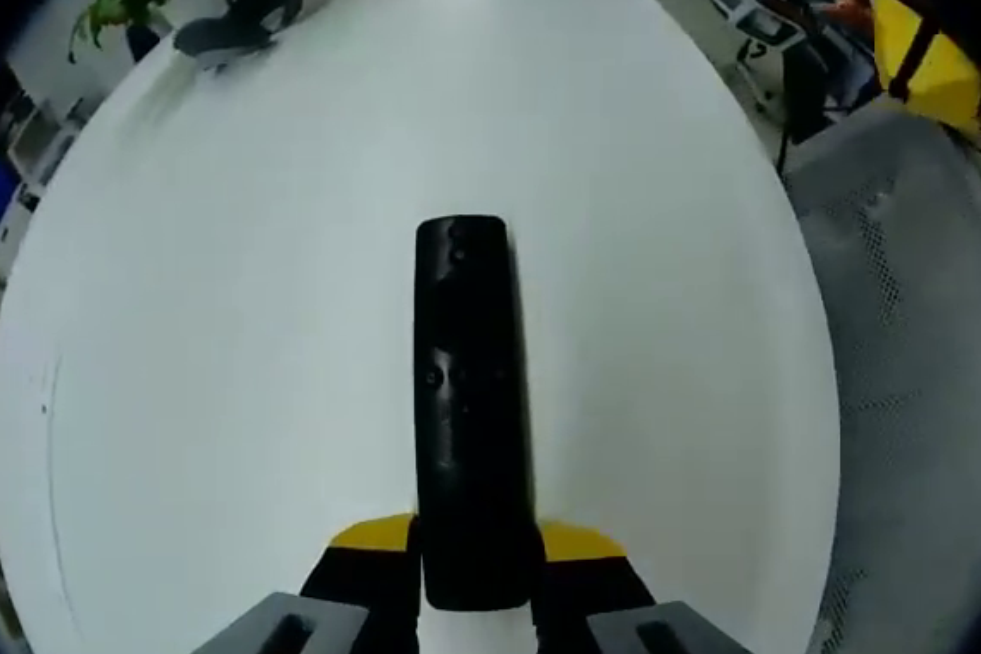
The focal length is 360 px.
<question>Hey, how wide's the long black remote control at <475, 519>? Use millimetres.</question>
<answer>Around 36 mm.</answer>
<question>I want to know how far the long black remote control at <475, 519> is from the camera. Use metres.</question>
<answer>Around 0.104 m.</answer>
